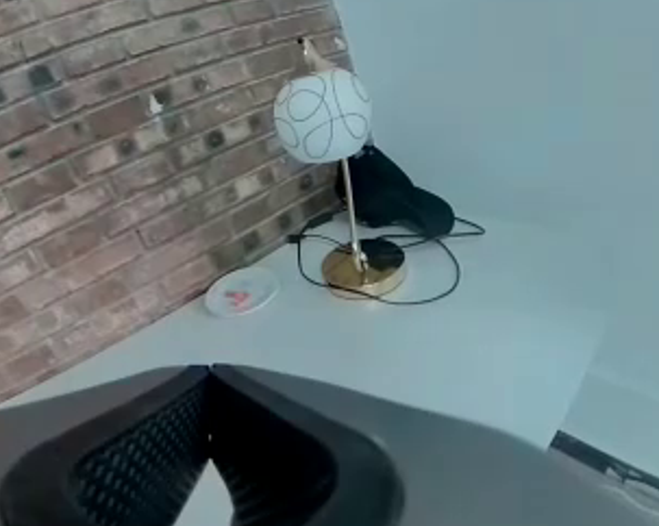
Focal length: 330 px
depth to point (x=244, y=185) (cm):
67.0
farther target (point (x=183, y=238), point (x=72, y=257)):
point (x=183, y=238)
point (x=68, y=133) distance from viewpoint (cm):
39.7
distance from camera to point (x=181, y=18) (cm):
46.8
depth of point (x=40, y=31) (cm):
30.6
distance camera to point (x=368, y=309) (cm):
55.7
